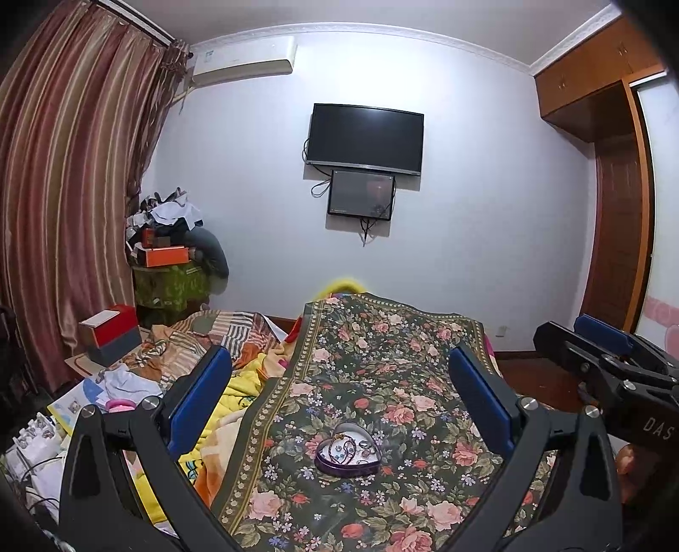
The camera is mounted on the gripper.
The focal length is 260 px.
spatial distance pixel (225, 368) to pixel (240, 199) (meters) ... 1.71
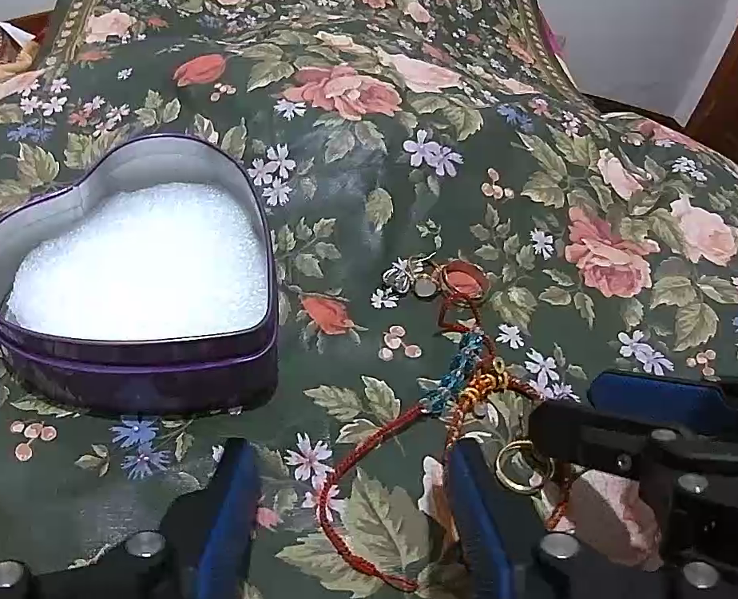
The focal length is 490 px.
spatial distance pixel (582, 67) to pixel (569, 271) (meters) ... 1.84
